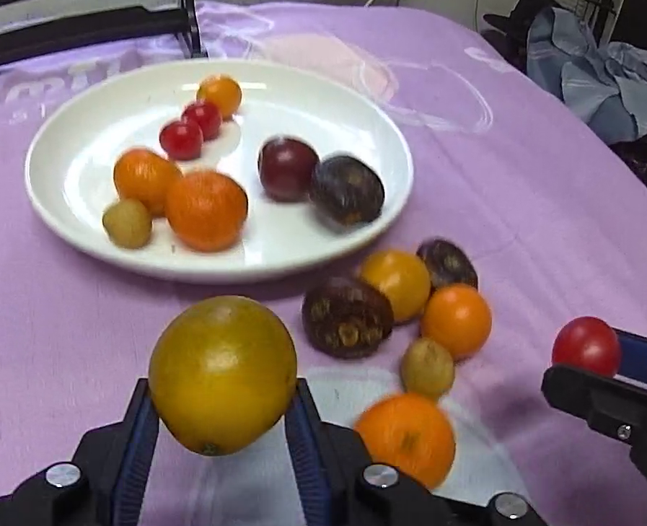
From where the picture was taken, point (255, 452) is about 7.0 in away.
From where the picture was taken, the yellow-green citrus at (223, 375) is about 3.7 in away.
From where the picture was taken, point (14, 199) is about 9.8 in away.
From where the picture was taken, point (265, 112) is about 13.8 in away.
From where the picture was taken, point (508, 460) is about 7.6 in away.
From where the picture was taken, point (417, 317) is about 9.5 in away.
